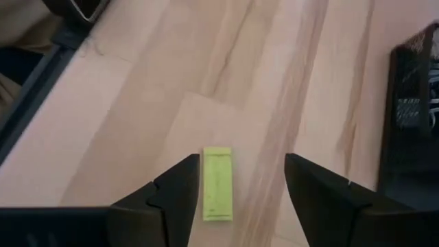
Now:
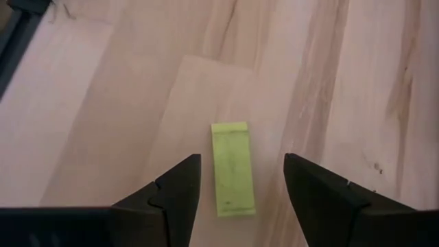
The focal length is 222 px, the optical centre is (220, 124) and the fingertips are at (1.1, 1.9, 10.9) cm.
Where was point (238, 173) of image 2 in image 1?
[221, 188]
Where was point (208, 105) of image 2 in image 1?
[202, 133]
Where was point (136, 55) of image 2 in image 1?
[149, 88]
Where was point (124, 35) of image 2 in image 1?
[140, 71]
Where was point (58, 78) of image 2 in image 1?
[83, 102]
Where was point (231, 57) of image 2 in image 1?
[223, 97]
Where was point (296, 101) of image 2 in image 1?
[270, 135]
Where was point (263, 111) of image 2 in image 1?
[243, 141]
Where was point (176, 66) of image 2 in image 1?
[179, 100]
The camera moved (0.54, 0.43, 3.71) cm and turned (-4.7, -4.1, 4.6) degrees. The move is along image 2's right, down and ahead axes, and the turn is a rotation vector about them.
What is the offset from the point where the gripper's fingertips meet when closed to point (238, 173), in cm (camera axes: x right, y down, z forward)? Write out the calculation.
Match in image 1: (221, 188)
Lens distortion: small
With the camera's turn undone = (221, 188) rotated by (4.7, 4.1, -4.6) degrees = (241, 168)
Parallax in y = 168 − 173 = -5 px, too small to triangulate
Depth by eye ≈ 11.8 cm
Right of the camera = (x − centre x) × depth ÷ focal length = (238 − 220) × 11.8 ÷ 222 = 1.0 cm
Down from the camera = (y − centre y) × depth ÷ focal length = (173 − 124) × 11.8 ÷ 222 = 2.6 cm
From the fingertips = (right, down, depth) − fingertips = (1.0, 2.6, 11.8) − (1.1, 1.9, 10.9) = (-0.1, 0.7, 0.9) cm
Between the fingers? maybe
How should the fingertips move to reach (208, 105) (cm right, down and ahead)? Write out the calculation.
Match in image 1: (202, 133)
Lens distortion: small, but the point shifts too little to triangulate reliably
Depth by eye ≈ 12.8 cm
Right of the camera = (x − centre x) × depth ÷ focal length = (208 − 220) × 12.8 ÷ 222 = -0.7 cm
Down from the camera = (y − centre y) × depth ÷ focal length = (105 − 124) × 12.8 ÷ 222 = -1.1 cm
From the fingertips = (right, down, depth) − fingertips = (-0.7, -1.1, 12.8) − (1.1, 1.9, 10.9) = (-1.8, -3.0, 1.9) cm
Between the fingers? no
